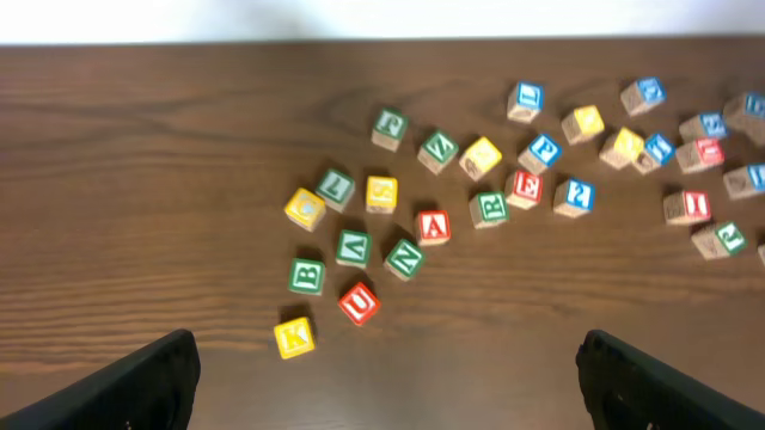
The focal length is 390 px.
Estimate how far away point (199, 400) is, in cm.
36.0
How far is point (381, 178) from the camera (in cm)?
40.1
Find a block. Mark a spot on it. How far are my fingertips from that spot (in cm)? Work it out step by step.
Where the fingertips would meet: pixel (381, 352), depth ≈ 9.5 cm
Block: pixel (293, 332), depth ≈ 35.5 cm
Ahead = object depth - fingertip depth = 35.5 - 9.5 = 26.0 cm
Right of the fingertips ≈ -8.3 cm
Down from the fingertips ≈ 7.4 cm
Straight-line distance = sqrt(ahead^2 + right^2 + down^2) = sqrt(26.0^2 + (-8.3)^2 + 7.4^2) = 28.3 cm
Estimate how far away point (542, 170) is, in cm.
43.6
